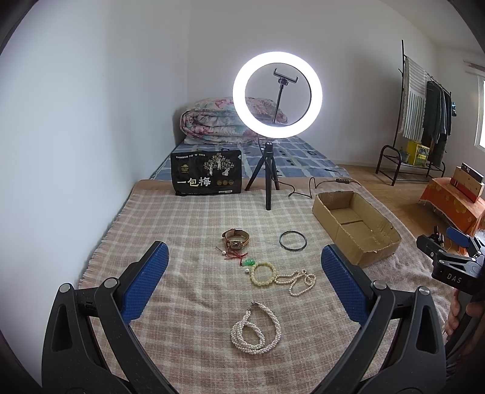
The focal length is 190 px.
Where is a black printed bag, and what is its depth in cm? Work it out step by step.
Position in the image: (201, 171)
Edge pixels: (171, 174), (241, 171)
Apparent span = √((241 - 171)² + (174 - 171)²) = 70 px
Real span ≈ 23.3 cm
Distance = focal length × real span / apparent span = 190 × 23.3 / 70 = 63.2 cm
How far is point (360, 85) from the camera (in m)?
1.503
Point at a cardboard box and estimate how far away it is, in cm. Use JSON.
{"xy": [364, 235], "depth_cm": 44.3}
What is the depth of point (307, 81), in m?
0.438
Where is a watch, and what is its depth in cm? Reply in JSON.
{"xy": [241, 237], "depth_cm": 45.3}
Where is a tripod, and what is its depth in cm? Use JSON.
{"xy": [268, 156], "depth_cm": 56.9}
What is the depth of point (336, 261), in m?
0.086
